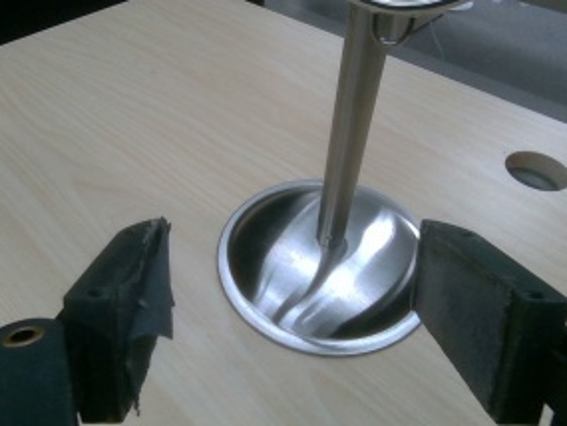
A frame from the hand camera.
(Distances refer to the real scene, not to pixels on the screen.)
Operator: How far apart, point to point, are the point at <490, 347> and the point at <436, 375>? A rough figure will do. Use a full sentence.
Robot: The vector from the point at <490, 347> to the point at <436, 375> has a length of 19 centimeters.
Operator: How far away from the viewer does the point at <388, 319> sit? A rough figure will do. Use a full sentence.
Robot: As far as I can tell, the point at <388, 319> is 26 centimeters from the camera.
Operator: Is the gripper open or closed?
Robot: The gripper is open.
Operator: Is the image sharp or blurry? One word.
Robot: Blurry
Operator: Verify: the tall pole located at <349, 120> has smaller depth from the camera than the point at <490, 347>. Yes or no?
Robot: No.
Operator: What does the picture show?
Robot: A gripper's two dark jaws are spread over a light wooden table with a round, shiny metal bowl and a metal rod standing in it.
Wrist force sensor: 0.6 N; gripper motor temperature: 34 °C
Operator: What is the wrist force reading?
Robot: The wrist force sensor reads 0.6 N.
